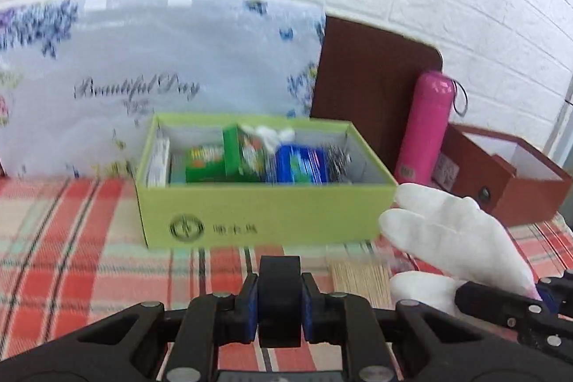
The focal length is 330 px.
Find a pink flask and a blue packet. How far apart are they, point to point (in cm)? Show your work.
Pink flask: pixel (434, 93), depth ≈ 41.9 cm
Blue packet: pixel (299, 164), depth ≈ 33.2 cm
Difference in the image plane ≈ 23.7 cm
Depth difference = 41.9 - 33.2 = 8.7 cm
Distance = √(difference in the image plane² + depth difference²) = √(23.7² + 8.7²) = 25.2 cm
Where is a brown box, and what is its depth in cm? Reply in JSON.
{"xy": [495, 168], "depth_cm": 41.7}
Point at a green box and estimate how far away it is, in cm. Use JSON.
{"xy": [185, 214], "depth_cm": 31.3}
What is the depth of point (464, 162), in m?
0.480
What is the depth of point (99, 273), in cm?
29.5
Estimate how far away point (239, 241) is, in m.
0.354
